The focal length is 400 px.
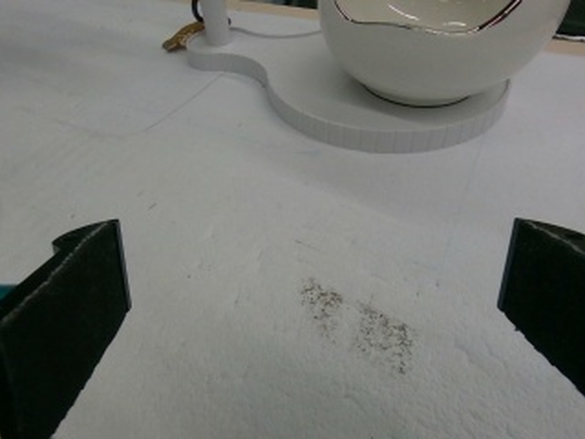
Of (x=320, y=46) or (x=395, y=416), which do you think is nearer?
(x=395, y=416)

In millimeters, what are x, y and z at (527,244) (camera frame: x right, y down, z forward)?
(47, 5, 82)

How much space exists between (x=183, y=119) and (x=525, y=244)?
24.3 cm

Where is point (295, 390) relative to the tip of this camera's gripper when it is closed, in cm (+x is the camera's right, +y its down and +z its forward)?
(-0.2, 5.6, 3.3)

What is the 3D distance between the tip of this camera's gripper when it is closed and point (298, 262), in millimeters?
75

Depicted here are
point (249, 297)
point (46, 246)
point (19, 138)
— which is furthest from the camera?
point (19, 138)

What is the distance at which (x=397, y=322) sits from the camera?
0.164 metres

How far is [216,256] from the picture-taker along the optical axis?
0.190 meters

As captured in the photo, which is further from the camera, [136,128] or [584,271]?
[136,128]

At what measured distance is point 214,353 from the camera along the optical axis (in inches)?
6.12

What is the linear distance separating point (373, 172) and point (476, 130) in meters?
0.073

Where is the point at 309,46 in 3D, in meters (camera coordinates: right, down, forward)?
(0.014, -0.140, 0.322)

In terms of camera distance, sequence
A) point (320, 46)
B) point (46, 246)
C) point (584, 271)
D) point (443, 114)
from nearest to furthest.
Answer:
point (584, 271)
point (46, 246)
point (443, 114)
point (320, 46)

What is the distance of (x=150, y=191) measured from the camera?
224 mm

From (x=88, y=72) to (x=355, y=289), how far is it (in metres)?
0.311

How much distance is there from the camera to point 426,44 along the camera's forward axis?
200 millimetres

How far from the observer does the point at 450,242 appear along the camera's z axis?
19.2cm

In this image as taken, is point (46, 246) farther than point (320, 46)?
No

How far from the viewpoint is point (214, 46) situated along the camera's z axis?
33.1 centimetres

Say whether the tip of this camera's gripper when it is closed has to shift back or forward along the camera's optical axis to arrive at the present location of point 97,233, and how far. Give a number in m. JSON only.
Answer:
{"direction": "back", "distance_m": 0.032}

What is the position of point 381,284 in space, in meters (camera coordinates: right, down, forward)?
(0.038, 0.028, 0.176)

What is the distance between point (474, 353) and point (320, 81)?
20.0cm

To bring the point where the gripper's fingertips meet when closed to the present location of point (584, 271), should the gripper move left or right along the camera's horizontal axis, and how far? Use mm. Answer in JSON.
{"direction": "right", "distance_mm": 47}

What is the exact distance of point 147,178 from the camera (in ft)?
0.766

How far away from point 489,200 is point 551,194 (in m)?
0.032

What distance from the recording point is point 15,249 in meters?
0.196

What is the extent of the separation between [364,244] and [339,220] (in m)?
0.019
